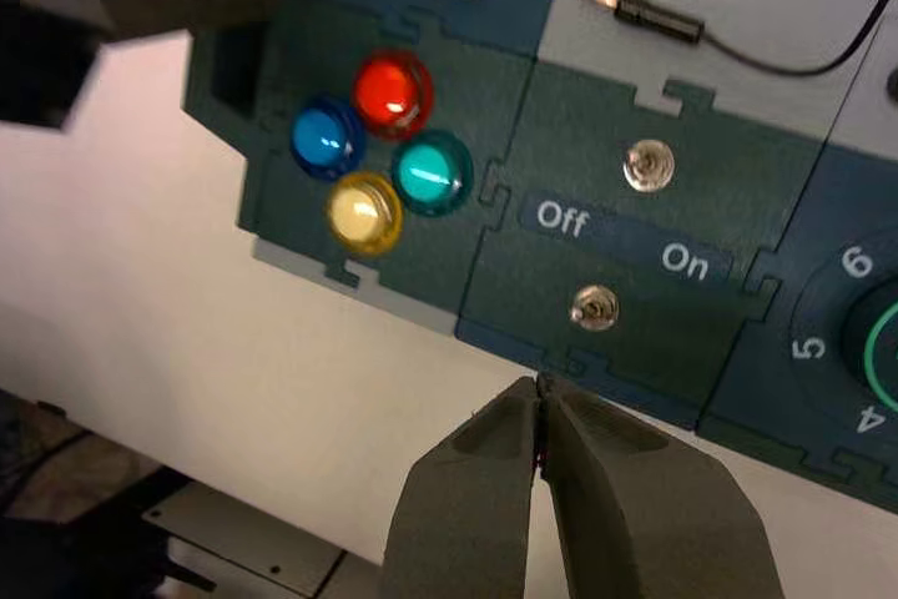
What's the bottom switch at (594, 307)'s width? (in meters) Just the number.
0.017

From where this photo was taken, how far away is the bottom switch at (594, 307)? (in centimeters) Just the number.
19.8

